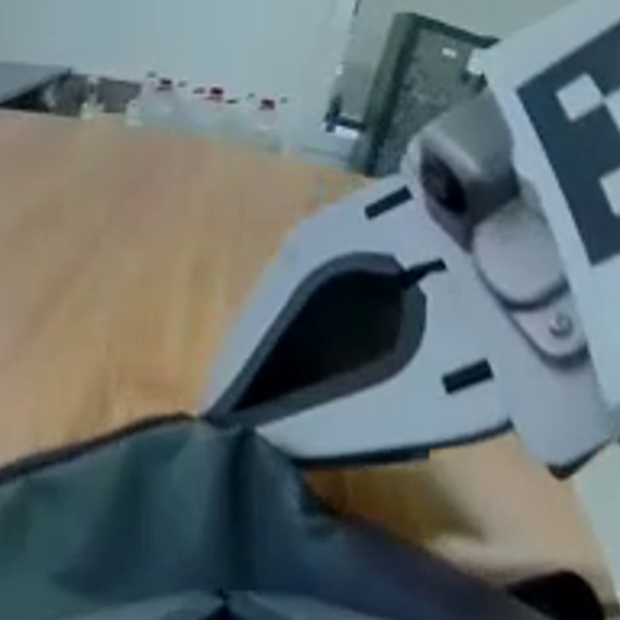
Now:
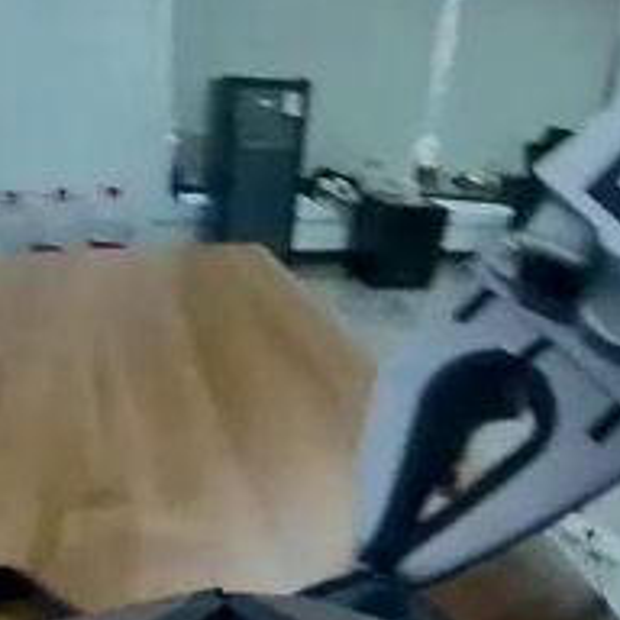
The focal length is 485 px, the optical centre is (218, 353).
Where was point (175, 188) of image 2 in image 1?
[331, 119]
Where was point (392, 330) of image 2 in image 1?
hidden
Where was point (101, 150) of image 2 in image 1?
[267, 58]
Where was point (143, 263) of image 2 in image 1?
[274, 171]
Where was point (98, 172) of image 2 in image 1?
[258, 81]
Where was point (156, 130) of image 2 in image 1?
[326, 53]
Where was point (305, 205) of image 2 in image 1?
hidden
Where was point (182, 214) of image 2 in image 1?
[331, 146]
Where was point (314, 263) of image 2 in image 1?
hidden
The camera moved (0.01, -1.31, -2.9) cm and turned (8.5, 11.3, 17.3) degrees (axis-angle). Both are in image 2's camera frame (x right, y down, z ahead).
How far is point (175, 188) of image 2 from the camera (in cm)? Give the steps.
In image 1: (331, 119)
Lens distortion: too large to triangulate
Depth ≈ 273.9 cm
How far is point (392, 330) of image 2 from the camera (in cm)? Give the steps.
In image 1: hidden, so can't triangulate
Depth ≈ 238.8 cm
